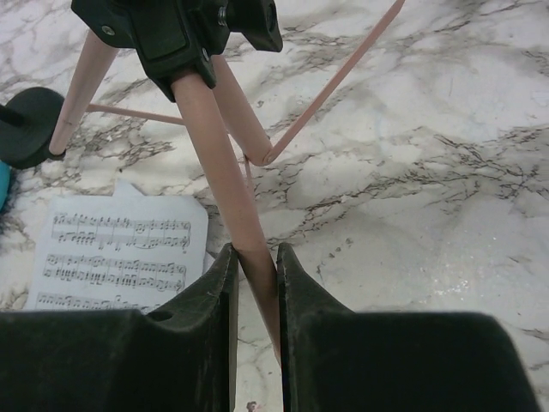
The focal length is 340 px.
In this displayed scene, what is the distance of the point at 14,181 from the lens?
413mm

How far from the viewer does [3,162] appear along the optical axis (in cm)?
40.1

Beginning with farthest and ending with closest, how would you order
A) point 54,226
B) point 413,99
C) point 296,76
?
point 54,226 > point 296,76 > point 413,99

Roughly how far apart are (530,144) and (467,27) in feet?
0.411

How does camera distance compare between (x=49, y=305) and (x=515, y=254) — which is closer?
(x=515, y=254)

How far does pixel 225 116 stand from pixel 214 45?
5.5cm

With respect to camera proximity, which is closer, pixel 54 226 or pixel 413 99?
pixel 413 99

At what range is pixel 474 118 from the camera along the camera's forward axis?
279 mm

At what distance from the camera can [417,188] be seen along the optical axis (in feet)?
0.909

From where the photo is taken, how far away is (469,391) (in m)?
0.029

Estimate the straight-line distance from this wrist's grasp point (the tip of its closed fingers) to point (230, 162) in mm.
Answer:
45

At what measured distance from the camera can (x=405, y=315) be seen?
0.110 ft

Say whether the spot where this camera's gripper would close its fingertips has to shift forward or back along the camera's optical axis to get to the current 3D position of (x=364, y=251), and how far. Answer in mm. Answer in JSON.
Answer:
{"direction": "forward", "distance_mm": 126}

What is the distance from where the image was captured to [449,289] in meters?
0.251

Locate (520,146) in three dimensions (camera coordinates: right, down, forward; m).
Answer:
(0.193, -0.049, 0.263)

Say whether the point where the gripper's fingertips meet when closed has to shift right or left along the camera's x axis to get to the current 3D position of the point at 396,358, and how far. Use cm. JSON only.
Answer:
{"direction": "right", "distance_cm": 1.7}

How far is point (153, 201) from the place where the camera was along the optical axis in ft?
1.108

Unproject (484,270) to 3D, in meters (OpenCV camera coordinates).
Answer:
(0.154, 0.046, 0.247)

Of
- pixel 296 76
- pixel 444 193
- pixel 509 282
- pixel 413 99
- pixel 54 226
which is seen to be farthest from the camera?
pixel 54 226

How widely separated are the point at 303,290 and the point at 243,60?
33.2cm

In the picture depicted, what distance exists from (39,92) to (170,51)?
0.420 metres

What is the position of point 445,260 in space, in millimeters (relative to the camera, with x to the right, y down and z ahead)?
(129, 40, 256)

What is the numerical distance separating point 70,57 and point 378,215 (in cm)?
45.3

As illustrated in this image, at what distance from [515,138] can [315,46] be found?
20.3 cm

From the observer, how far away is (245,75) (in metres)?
0.358

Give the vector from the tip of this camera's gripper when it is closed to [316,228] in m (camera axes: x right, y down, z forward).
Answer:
(0.039, -0.002, 0.142)

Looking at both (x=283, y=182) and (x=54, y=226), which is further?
(x=54, y=226)
